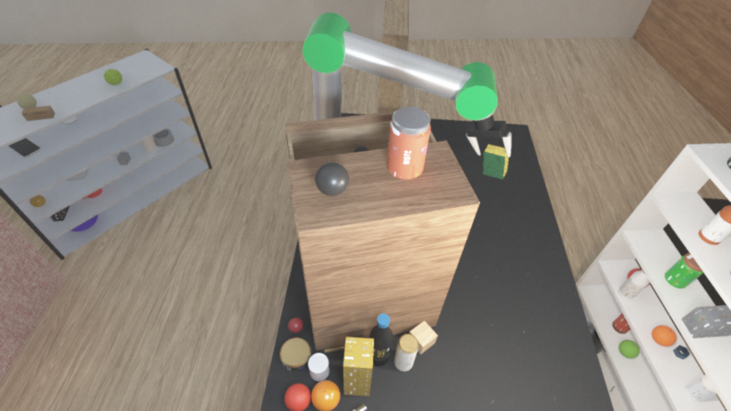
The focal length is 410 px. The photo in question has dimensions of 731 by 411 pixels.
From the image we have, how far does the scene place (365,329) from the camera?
1.145 m

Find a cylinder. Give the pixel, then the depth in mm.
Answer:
(318, 367), 1087 mm

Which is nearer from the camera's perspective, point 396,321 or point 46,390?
point 396,321

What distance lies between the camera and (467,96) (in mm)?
1104

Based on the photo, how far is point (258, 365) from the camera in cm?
178.2

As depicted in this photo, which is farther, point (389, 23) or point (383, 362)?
point (389, 23)

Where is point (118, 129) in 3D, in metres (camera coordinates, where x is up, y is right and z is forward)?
(0.396, -1.280, 2.148)

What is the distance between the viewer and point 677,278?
1349 mm

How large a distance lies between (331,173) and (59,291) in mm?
1911

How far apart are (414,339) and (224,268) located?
1.324 meters

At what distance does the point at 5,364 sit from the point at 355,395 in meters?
1.602

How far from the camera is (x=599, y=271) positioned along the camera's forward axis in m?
1.755

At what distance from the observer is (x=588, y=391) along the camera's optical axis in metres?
1.128

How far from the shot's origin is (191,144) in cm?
248.5

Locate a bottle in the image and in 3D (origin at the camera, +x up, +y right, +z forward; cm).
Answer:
(382, 340), at (-33.9, 4.2, 104.0)

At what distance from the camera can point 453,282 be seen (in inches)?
52.69

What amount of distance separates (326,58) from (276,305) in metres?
1.282

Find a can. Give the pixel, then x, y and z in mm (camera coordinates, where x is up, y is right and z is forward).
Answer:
[405,352], at (-373, 102, 1050)

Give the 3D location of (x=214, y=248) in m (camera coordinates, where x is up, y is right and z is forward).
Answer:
(-0.225, -0.790, 2.174)

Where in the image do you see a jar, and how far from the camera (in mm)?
(408, 142), 779 mm

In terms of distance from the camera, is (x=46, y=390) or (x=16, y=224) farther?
(x=16, y=224)
